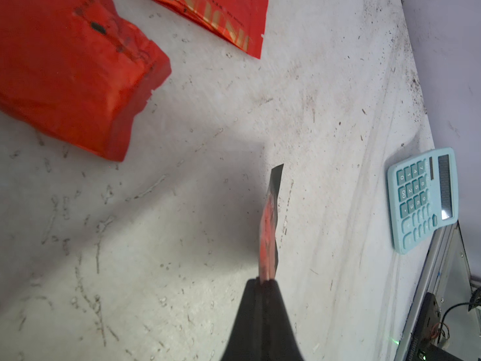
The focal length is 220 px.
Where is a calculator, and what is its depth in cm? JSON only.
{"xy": [423, 177], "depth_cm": 32.5}
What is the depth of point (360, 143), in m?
0.26
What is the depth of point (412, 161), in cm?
31.3
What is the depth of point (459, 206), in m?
0.51
